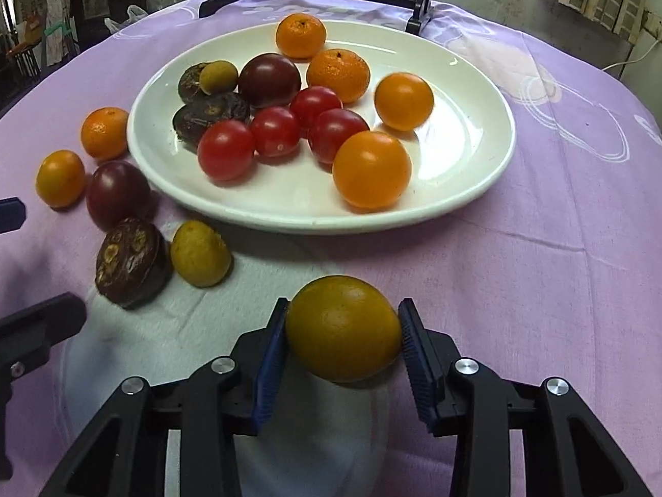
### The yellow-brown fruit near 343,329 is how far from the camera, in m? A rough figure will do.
0.09 m

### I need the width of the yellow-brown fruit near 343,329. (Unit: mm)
36 mm

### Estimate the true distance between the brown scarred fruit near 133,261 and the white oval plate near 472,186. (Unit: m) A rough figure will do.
0.15 m

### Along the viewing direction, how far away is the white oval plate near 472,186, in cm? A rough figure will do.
13 cm

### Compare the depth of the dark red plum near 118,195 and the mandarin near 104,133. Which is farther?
The mandarin

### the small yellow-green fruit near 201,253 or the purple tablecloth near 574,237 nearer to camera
The small yellow-green fruit

